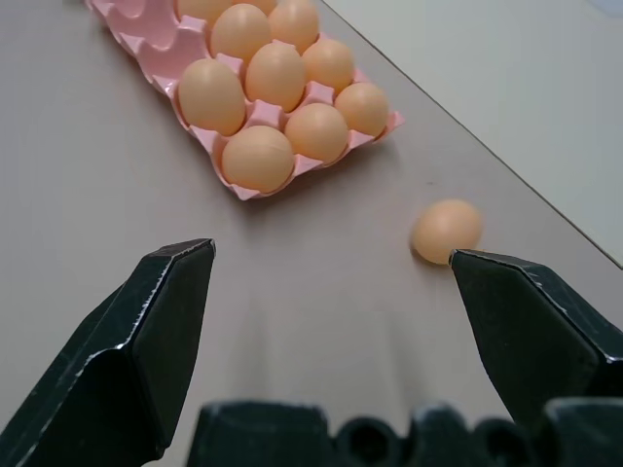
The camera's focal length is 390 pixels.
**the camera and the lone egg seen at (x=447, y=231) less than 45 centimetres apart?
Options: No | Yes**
Yes

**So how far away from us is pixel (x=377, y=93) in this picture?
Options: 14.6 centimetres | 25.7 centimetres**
25.7 centimetres

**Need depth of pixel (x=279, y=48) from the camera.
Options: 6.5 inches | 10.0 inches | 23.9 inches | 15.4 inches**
10.0 inches

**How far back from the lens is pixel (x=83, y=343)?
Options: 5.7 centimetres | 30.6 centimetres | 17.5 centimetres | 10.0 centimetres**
5.7 centimetres

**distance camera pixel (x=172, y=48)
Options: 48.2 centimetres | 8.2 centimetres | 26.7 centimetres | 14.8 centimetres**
26.7 centimetres

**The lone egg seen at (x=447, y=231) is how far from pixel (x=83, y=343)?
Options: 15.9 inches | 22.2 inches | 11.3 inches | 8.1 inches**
8.1 inches

